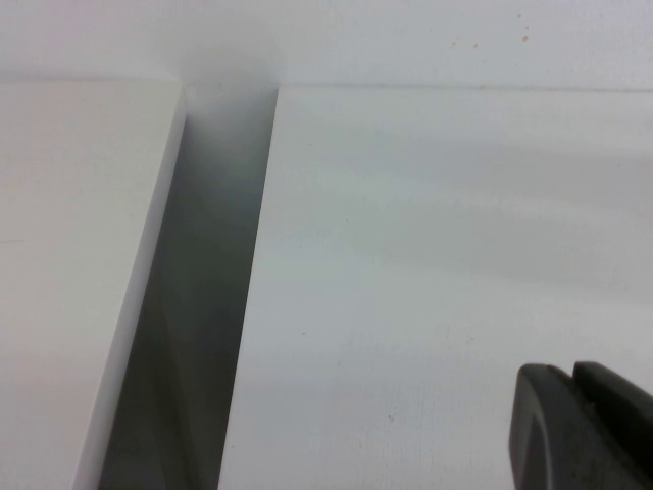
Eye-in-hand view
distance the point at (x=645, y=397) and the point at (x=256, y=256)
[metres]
0.318 m
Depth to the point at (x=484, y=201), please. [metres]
0.447 m
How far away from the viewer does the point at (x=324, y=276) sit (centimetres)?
38.5 cm
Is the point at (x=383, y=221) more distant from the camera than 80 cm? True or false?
false
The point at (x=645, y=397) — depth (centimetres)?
9.6 cm
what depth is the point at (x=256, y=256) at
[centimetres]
39.9 cm
